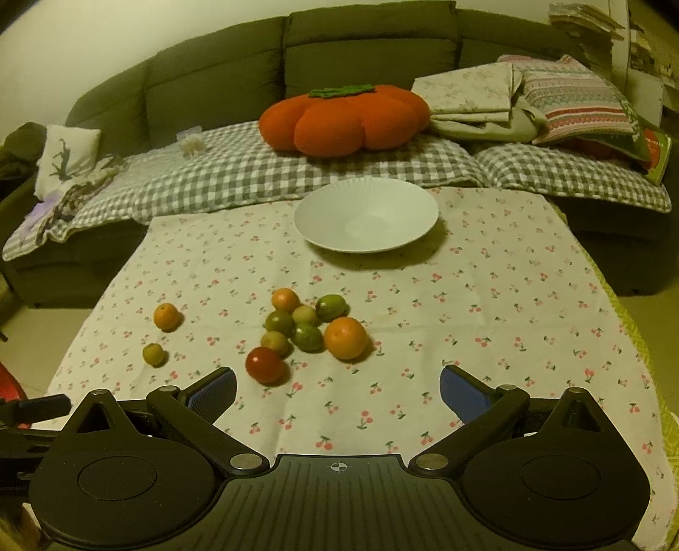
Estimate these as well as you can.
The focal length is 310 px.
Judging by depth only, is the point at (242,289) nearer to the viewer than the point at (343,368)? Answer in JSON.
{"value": false}
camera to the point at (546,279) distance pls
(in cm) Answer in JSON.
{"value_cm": 35.3}
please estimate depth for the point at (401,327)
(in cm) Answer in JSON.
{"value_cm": 33.0}
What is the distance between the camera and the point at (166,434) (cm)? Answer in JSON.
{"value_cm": 7.2}
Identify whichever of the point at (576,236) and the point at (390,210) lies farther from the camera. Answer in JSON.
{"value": "point at (576,236)"}
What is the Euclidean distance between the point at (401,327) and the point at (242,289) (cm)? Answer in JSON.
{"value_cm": 21.4}
